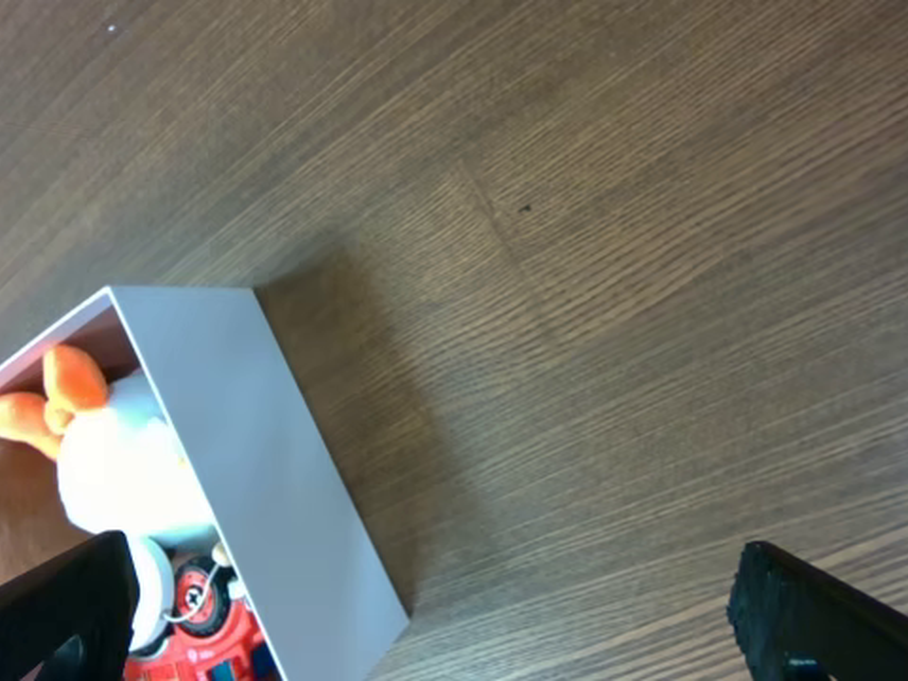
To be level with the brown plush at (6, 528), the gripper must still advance 151 mm.
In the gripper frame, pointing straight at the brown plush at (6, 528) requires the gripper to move down.
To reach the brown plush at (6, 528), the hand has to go left.
